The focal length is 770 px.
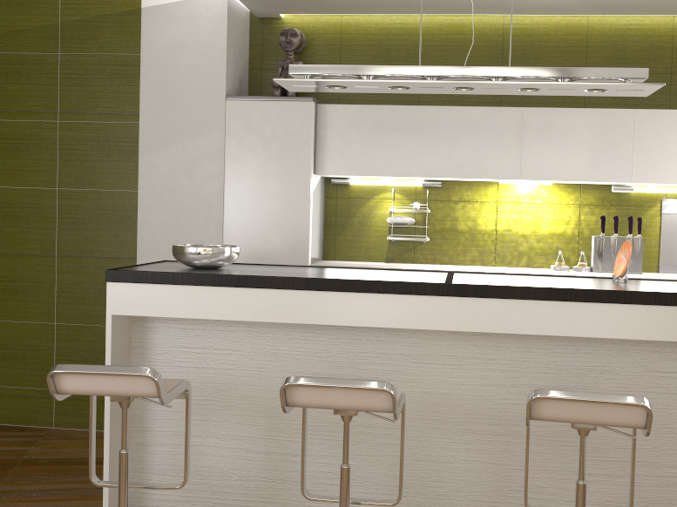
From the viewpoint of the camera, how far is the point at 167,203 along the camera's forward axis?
476cm

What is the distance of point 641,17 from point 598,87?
1775 millimetres

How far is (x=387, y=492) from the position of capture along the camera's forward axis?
3.47 m

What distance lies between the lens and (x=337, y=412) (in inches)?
111

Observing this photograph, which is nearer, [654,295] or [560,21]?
[654,295]

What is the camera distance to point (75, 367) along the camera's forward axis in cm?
275

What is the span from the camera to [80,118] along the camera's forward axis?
15.8 ft

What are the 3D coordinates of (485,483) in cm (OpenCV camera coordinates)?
(65, 101, 339)

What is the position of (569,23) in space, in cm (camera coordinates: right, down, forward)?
(145, -144, 476)

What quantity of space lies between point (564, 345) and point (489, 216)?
1723 millimetres

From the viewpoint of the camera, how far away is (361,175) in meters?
4.69

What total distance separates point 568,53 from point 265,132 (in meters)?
1.96

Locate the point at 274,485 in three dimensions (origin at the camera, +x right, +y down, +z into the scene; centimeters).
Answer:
(-29, 105, 355)

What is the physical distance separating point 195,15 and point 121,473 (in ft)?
9.27

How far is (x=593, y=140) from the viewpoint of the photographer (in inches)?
175

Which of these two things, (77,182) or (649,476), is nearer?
(649,476)

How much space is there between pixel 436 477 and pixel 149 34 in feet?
10.2

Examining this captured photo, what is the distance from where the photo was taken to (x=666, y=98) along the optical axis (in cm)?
469

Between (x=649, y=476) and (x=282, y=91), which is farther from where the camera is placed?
(x=282, y=91)

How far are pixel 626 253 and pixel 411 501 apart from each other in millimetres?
1490

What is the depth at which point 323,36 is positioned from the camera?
16.5ft

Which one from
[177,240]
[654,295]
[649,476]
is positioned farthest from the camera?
[177,240]

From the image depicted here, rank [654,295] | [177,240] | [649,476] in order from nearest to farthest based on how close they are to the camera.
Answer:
[654,295] → [649,476] → [177,240]
